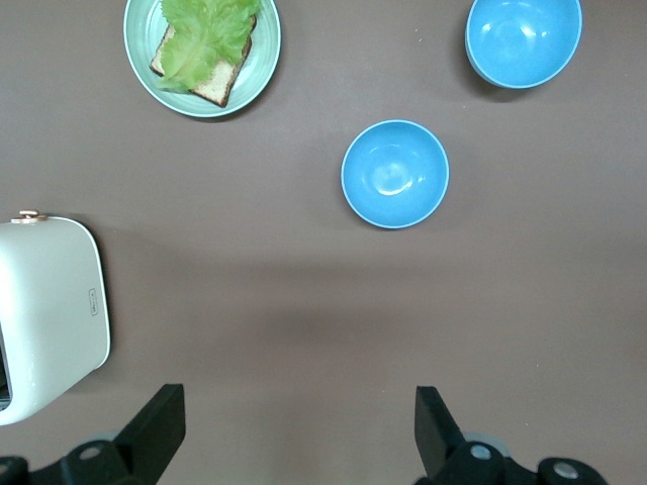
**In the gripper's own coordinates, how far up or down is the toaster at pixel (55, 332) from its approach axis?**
6.5 centimeters down

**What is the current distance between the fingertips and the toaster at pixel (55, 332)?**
42.8 centimeters

